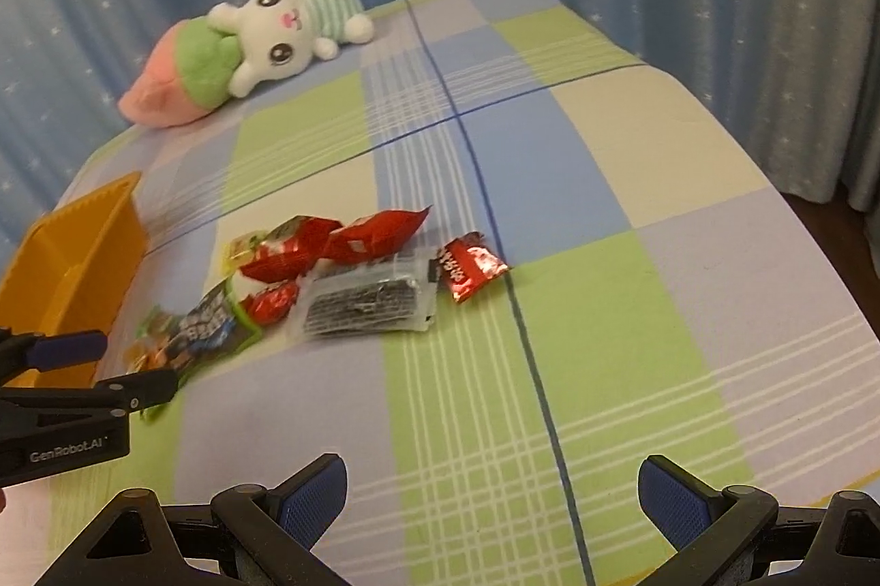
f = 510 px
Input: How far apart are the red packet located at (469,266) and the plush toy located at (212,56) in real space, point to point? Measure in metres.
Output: 0.47 m
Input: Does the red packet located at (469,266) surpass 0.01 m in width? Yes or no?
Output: yes
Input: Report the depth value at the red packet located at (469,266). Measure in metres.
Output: 0.27 m
